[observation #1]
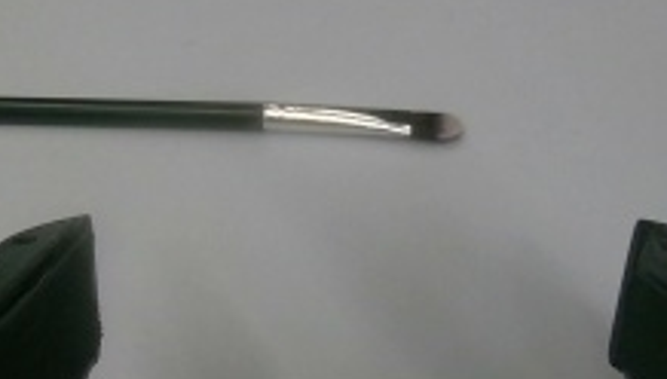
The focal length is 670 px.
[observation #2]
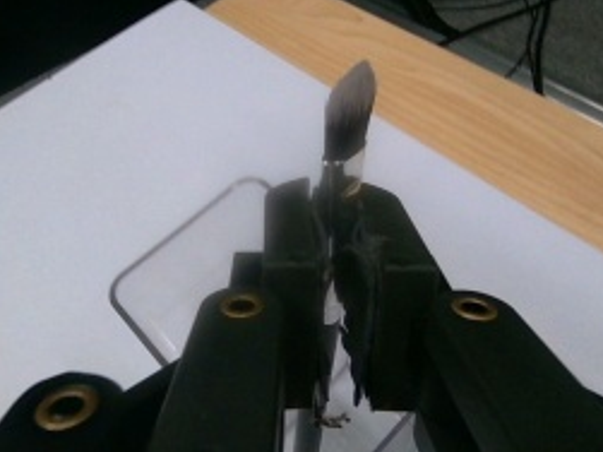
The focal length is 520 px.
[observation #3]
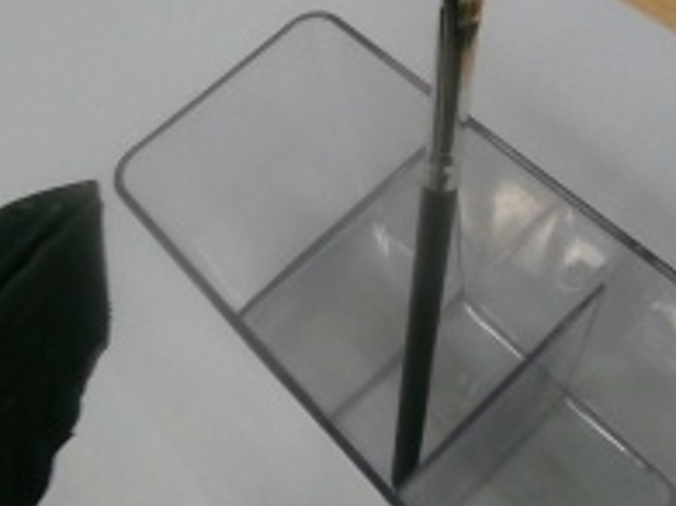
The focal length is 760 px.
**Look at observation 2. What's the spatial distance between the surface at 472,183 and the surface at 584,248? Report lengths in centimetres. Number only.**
6.3

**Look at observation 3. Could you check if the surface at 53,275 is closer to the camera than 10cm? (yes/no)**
yes

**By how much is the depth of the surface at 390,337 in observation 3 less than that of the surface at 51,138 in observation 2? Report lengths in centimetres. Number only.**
10.1

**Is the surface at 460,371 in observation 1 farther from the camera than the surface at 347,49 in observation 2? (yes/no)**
no

